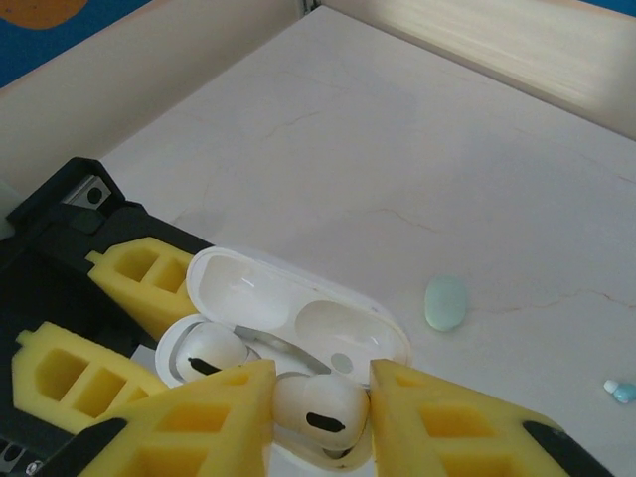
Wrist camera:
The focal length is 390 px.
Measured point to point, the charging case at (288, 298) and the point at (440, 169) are 0.477 metres apart.
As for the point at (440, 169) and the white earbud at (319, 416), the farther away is the point at (440, 169).
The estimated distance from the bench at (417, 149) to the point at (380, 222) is 0.133 metres.
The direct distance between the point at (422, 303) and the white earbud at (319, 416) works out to 0.377 metres.
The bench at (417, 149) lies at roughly 0.550 metres from the camera.
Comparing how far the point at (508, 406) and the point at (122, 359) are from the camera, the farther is the point at (122, 359).
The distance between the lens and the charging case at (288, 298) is 0.098 metres.
